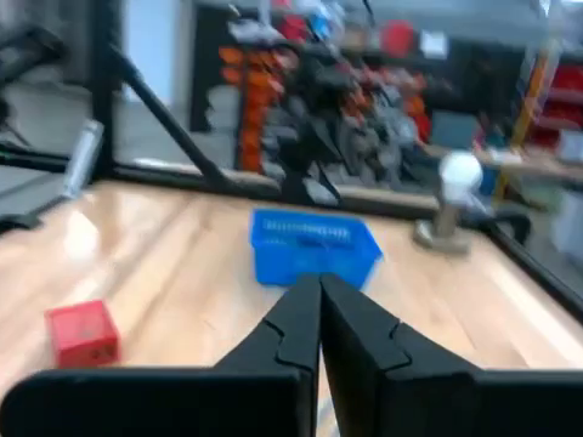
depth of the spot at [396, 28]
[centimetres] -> Roughly 211.5 centimetres
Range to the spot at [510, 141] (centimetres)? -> Roughly 261.6 centimetres
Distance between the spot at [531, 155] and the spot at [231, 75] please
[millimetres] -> Roughly 1880 millimetres
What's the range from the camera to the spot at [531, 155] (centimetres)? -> Roughly 236.3 centimetres
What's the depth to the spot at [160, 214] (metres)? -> Roughly 0.620 metres
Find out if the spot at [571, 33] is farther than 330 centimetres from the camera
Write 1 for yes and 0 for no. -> 1
